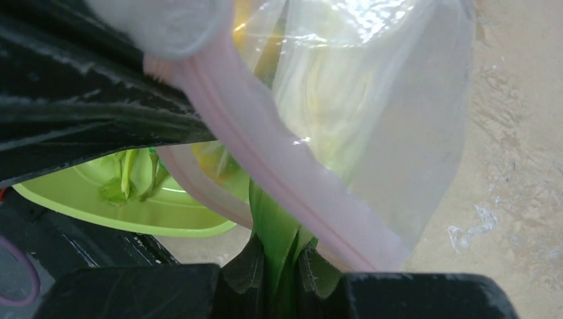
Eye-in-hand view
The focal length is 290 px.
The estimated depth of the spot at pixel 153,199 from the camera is 347 millimeters.
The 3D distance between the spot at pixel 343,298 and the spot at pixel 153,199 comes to 353 millimeters.
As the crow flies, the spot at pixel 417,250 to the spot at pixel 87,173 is 406 millimeters.
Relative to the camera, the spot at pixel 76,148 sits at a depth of 72 millimeters.
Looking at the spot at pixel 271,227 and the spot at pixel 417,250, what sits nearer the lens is the spot at pixel 271,227.
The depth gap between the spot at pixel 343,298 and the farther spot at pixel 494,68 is 286 millimeters.
